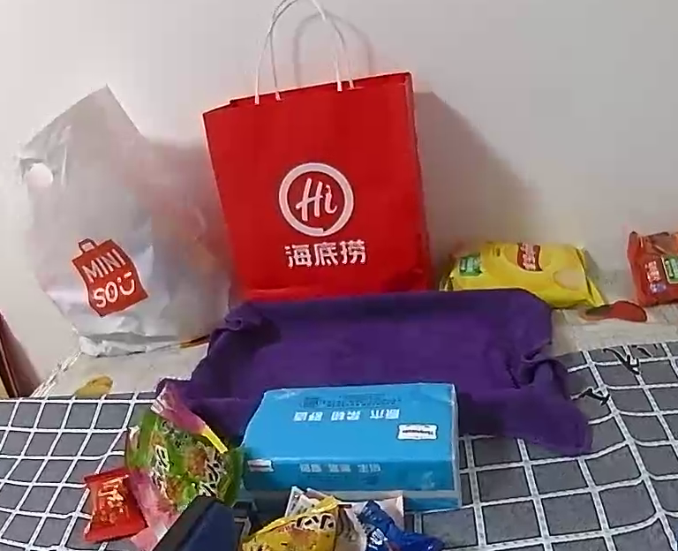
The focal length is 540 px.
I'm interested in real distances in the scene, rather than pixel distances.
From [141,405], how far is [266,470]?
23.5 centimetres

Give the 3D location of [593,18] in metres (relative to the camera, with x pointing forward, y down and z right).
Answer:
(0.549, -0.320, 0.283)

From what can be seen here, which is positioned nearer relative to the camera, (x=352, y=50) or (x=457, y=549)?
(x=457, y=549)

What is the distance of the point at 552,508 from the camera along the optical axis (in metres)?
0.327

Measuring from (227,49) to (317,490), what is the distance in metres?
0.530

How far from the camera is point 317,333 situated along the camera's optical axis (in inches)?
24.51

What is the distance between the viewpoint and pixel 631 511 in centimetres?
30.5

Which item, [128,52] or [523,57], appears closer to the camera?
[523,57]

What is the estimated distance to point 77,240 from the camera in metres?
0.613

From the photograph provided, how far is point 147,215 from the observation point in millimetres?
601

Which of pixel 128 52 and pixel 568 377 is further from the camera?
pixel 128 52

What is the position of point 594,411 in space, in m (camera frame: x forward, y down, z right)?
(0.409, 0.113, 0.212)

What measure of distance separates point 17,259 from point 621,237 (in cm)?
95.2

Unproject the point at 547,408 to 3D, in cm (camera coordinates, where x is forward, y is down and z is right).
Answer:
(39.1, 10.2, 16.1)

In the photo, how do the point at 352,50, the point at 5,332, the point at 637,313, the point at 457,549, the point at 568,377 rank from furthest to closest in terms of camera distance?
the point at 5,332, the point at 352,50, the point at 637,313, the point at 568,377, the point at 457,549

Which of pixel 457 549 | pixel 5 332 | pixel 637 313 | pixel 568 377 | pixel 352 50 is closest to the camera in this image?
pixel 457 549

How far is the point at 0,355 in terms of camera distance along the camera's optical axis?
0.885 metres

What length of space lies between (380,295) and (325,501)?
32.2 cm

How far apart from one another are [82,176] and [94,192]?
2.4 centimetres

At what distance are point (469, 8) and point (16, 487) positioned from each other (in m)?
0.707

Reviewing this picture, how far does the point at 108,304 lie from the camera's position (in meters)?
0.644

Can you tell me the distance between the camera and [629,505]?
1.016 feet

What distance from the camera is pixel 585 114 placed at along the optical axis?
60.2 centimetres
